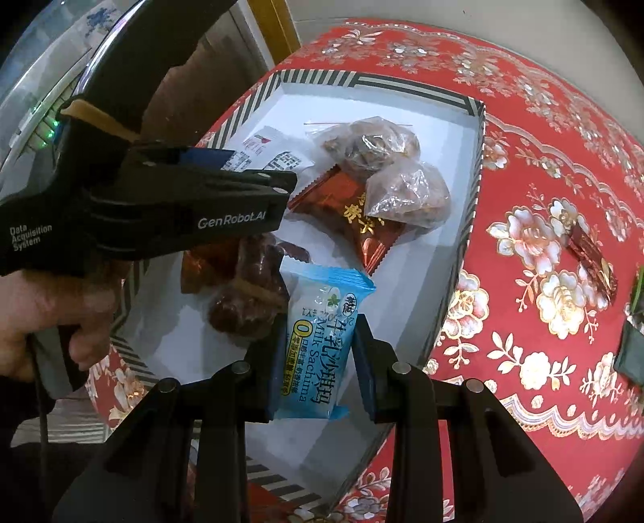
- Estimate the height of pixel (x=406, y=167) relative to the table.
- 56mm
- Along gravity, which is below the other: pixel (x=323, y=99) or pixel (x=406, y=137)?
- pixel (x=323, y=99)
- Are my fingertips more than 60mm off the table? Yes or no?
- no
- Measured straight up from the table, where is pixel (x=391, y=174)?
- 58mm
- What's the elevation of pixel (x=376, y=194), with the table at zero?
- 57mm
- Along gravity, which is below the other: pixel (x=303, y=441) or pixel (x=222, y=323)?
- pixel (x=303, y=441)
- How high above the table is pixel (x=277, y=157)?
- 40mm
